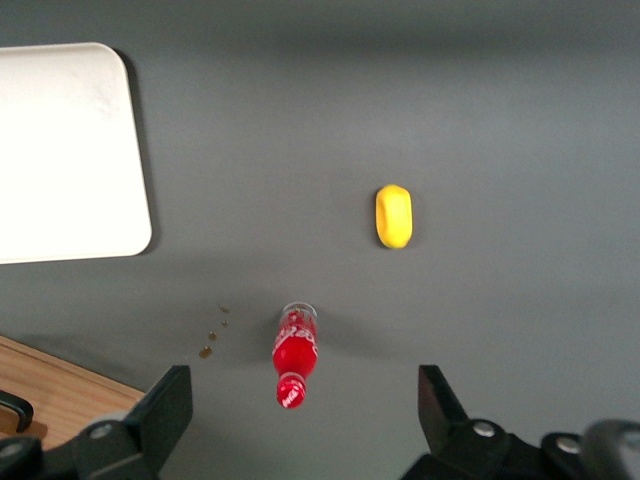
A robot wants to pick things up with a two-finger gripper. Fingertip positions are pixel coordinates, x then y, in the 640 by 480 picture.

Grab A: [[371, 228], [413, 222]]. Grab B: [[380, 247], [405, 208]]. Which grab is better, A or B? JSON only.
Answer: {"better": "A", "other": "finger_hits_object"}

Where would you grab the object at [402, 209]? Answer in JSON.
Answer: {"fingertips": [[369, 217], [415, 214]]}

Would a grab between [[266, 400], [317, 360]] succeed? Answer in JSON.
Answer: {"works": true}

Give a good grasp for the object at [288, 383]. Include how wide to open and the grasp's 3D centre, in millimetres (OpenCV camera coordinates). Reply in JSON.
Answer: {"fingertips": [[269, 371], [315, 375]], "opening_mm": 48, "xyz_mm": [-33, 138, 398]}

